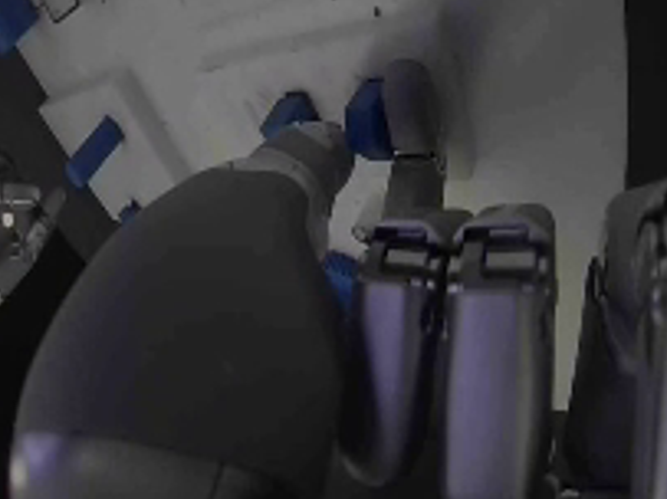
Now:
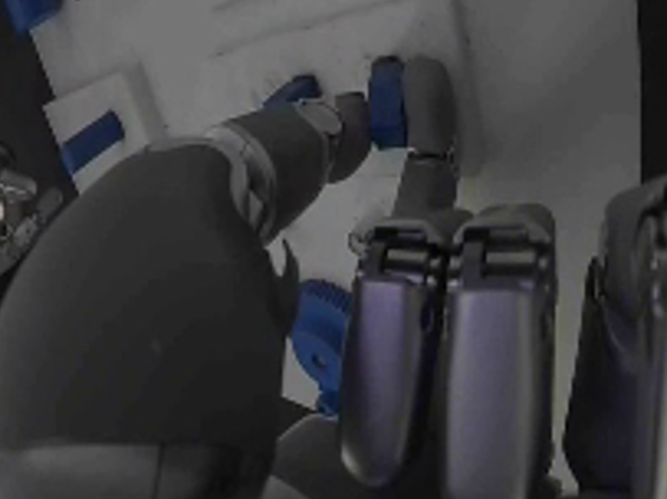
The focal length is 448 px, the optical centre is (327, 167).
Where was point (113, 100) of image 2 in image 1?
[109, 107]
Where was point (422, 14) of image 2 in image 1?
[408, 30]
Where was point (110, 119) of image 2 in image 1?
[108, 126]
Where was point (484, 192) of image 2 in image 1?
[478, 191]
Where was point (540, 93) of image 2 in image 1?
[529, 104]
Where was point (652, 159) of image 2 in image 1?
[638, 159]
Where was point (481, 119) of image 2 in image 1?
[472, 125]
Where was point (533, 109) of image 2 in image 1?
[523, 118]
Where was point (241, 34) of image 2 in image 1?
[228, 46]
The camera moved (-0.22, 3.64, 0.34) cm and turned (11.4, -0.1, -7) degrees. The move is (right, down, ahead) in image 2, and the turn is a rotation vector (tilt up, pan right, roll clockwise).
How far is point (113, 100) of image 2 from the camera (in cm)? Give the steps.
In image 1: (109, 107)
Lens distortion: too large to triangulate
Depth by eye ≈ 24.3 cm
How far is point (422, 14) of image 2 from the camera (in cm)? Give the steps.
In image 1: (408, 30)
Lens distortion: too large to triangulate
Depth by eye ≈ 13.0 cm
